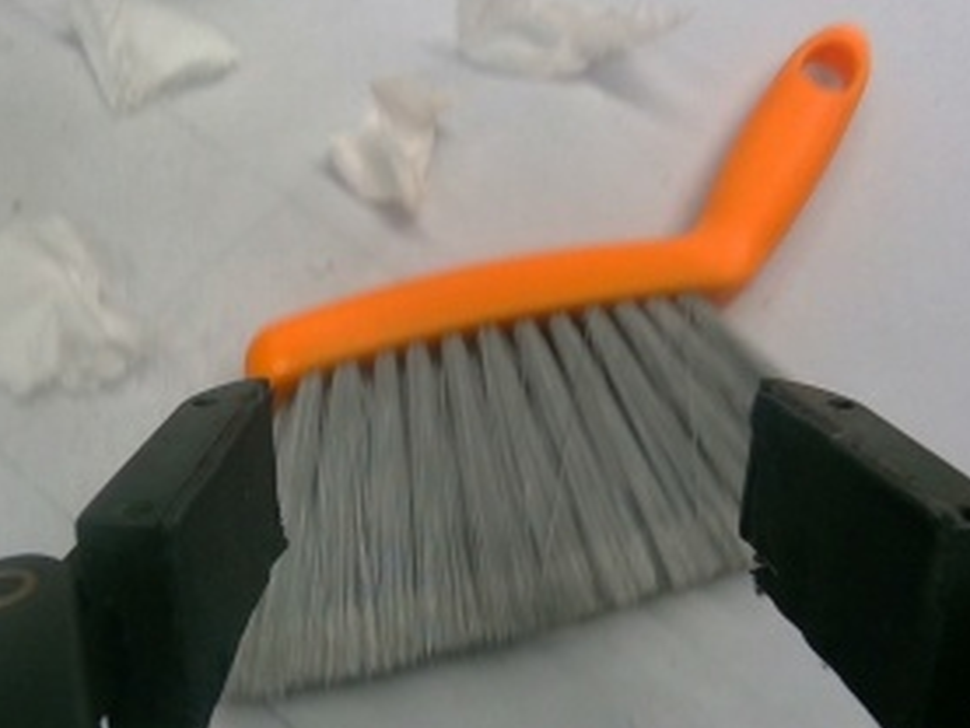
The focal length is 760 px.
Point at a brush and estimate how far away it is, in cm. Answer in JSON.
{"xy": [520, 393], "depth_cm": 16.1}
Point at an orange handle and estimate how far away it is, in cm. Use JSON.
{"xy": [705, 260], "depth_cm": 17.5}
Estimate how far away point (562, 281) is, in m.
0.169
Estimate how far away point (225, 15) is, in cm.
22.8
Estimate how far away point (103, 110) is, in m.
0.208
